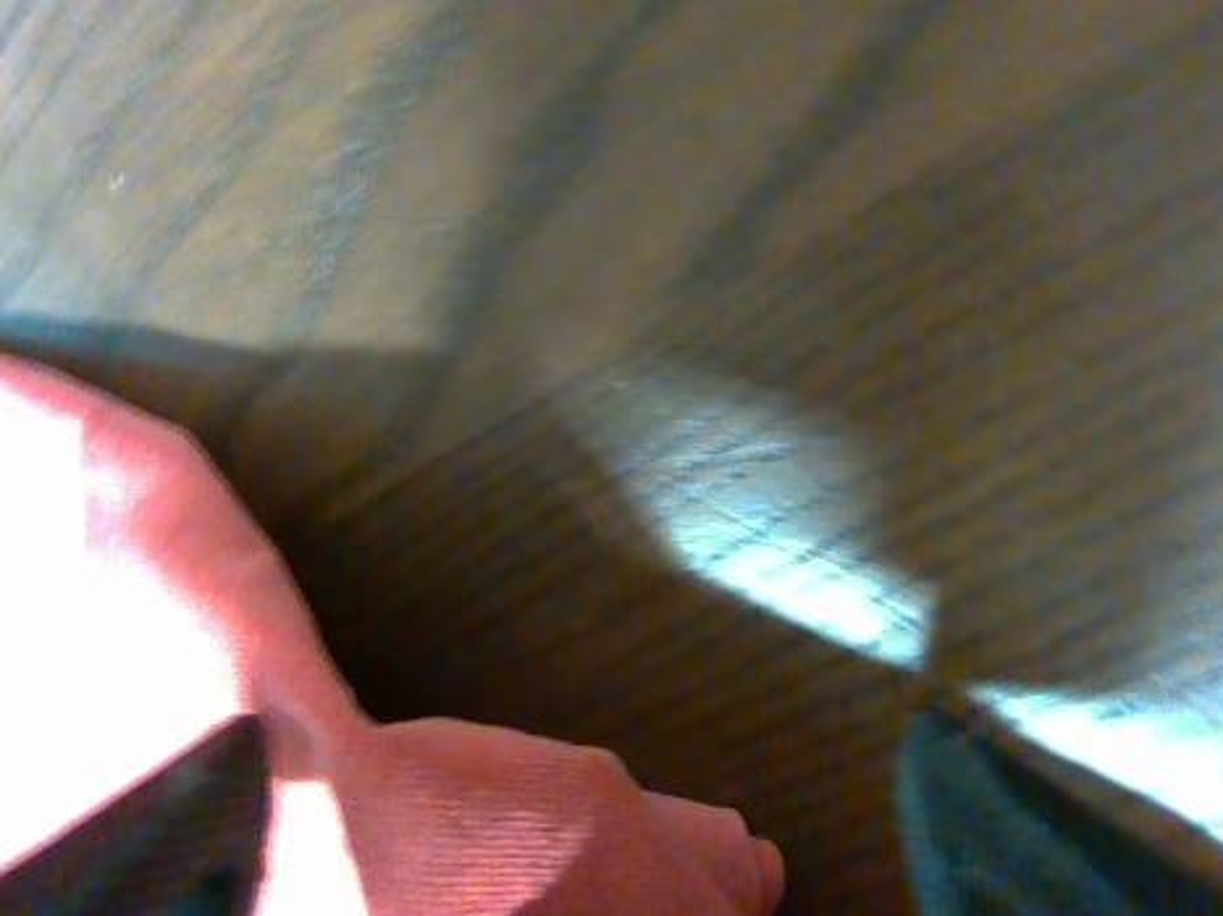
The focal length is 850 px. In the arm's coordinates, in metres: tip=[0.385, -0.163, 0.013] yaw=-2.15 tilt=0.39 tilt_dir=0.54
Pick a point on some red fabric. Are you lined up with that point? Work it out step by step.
Red fabric: at (14, 555)
Going straight down, the gripper lands at: (595, 754)
Error right in the image ≈ -0.103 m
Error up in the image ≈ 0.008 m
Image right, in the arm's axes = (cos(yaw), sin(yaw)) = (cos(-2.15), sin(-2.15)) = (-0.547, -0.837)
Image up, in the arm's axes = (-sin(yaw), cos(yaw)) = (0.837, -0.547)
Move = error right × image right + error up × image up = -0.103 × (-0.547, -0.837) + 0.008 × (0.837, -0.547) = (0.063, 0.082) m
Target = tip + move = (0.385, -0.163) + (0.063, 0.082) = (0.448, -0.081) m
Distance to move = √(0.063² + 0.082²) = 0.103 m
Lined up (within 0.02 m)? 0.103 ≥ 0.02, so no
